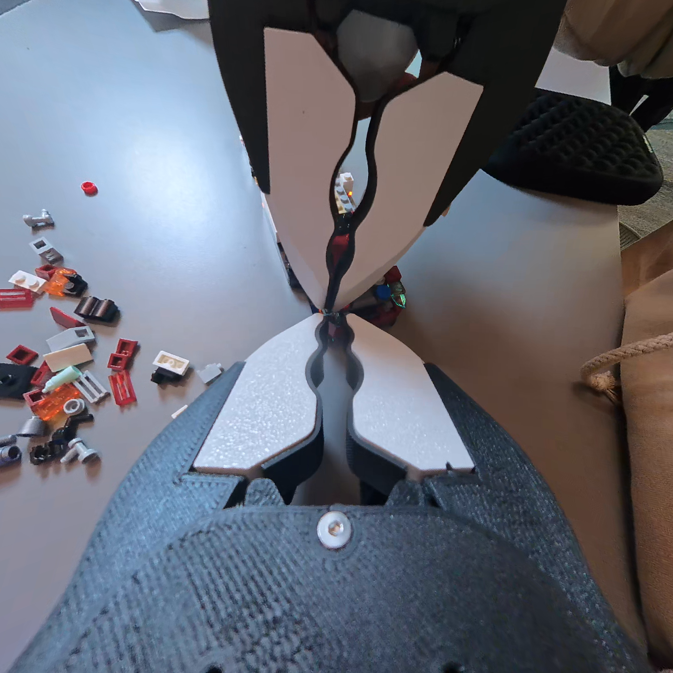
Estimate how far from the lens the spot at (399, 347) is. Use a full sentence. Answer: The distance from the camera to the spot at (399, 347) is 0.103 metres.
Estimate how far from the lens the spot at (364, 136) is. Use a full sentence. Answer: The distance from the camera to the spot at (364, 136) is 0.247 metres.
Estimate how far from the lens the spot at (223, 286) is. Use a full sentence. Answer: The distance from the camera to the spot at (223, 286) is 0.175 metres.
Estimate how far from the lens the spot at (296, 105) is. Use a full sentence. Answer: The distance from the camera to the spot at (296, 105) is 0.084 metres.
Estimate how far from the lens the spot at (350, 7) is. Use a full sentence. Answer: The distance from the camera to the spot at (350, 7) is 0.076 metres.
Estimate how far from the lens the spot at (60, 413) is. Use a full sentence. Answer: The distance from the camera to the spot at (60, 413) is 0.137 metres.
